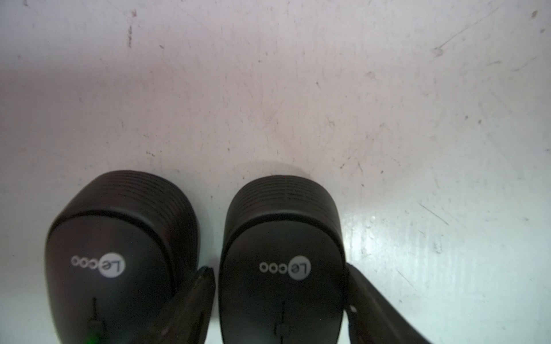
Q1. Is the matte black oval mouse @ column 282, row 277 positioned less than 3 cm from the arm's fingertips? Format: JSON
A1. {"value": true}

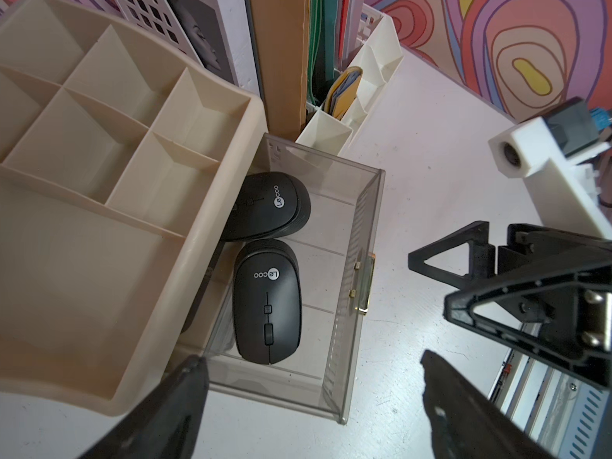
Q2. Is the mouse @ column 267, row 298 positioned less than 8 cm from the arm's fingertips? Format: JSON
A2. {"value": false}

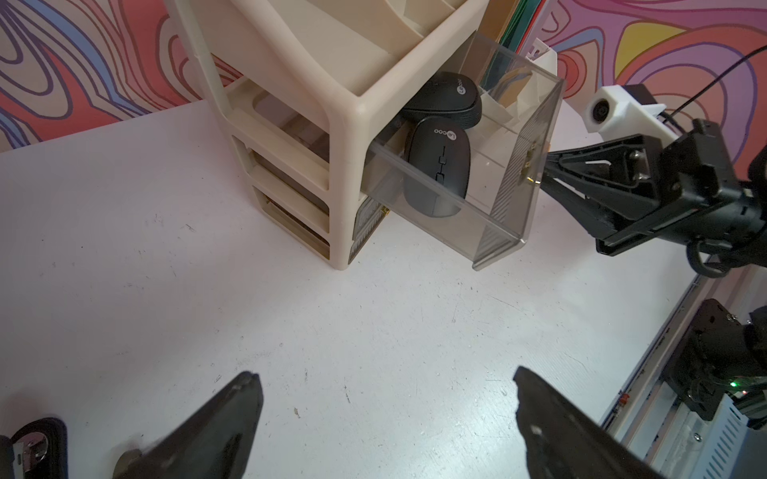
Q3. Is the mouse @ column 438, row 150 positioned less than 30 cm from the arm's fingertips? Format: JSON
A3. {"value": true}

